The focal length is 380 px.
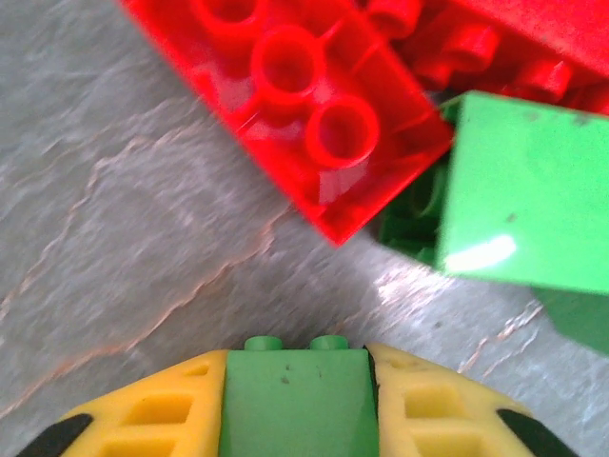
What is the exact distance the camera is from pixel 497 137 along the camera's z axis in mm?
64

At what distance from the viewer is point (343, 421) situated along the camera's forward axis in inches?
2.85

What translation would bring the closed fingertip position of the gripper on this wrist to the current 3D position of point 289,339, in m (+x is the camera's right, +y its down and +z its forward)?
(-0.004, -0.006, 0.003)

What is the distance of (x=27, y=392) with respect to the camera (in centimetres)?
9.0

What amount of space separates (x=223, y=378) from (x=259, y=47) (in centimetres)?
6.4

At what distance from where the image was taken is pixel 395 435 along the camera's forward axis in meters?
0.06

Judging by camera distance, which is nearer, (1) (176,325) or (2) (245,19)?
(2) (245,19)

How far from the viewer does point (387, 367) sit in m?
0.08

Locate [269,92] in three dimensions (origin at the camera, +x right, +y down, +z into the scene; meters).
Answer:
(-0.005, -0.025, 0.069)

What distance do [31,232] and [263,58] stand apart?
0.07 metres

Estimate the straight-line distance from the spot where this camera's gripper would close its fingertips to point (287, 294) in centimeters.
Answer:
1.9

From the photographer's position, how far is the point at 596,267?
6.8 cm

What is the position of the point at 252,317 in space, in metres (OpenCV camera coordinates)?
(-0.012, 0.022, 0.095)

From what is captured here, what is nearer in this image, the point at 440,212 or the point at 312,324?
the point at 440,212

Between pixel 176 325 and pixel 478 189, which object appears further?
pixel 176 325

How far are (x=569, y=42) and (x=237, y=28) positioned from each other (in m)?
0.06

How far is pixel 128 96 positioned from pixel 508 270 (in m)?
0.09

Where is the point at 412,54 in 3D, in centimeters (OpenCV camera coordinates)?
(2.4, -3.7, 8.0)

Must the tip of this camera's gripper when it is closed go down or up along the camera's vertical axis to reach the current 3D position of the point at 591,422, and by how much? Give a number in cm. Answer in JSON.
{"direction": "down", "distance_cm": 2.2}

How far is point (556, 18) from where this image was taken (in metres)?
0.06

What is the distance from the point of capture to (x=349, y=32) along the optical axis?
72 millimetres

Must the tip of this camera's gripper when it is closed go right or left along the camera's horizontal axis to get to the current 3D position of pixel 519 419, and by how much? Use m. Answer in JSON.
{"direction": "right", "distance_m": 0.034}

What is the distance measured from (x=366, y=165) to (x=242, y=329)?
51 mm

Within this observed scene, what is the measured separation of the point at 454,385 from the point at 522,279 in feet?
0.08

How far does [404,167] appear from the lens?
7.8 cm
